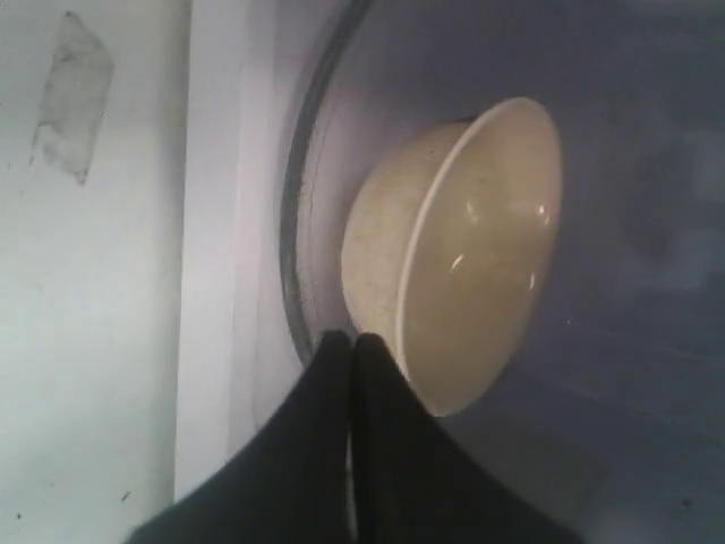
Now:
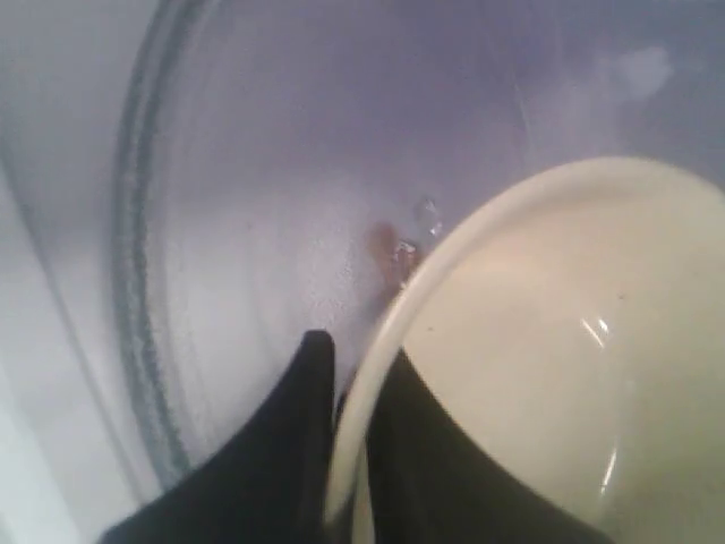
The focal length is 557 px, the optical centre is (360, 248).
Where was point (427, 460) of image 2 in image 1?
on the gripper
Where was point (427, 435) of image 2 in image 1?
on the gripper
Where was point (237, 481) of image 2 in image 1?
on the gripper
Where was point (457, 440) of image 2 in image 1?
on the gripper
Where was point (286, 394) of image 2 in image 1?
on the gripper
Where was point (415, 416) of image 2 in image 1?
on the gripper
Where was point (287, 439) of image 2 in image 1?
on the gripper
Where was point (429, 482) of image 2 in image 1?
on the gripper
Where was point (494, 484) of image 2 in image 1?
on the gripper
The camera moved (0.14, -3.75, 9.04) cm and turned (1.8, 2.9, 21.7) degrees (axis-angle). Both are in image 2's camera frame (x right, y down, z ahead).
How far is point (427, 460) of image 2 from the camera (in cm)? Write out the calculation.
Same point in image 1: it moves with the camera, so can't triangulate
Estimated depth ≈ 7.8 cm
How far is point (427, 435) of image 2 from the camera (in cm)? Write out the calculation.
Same point in image 1: it moves with the camera, so can't triangulate
Estimated depth ≈ 8.5 cm
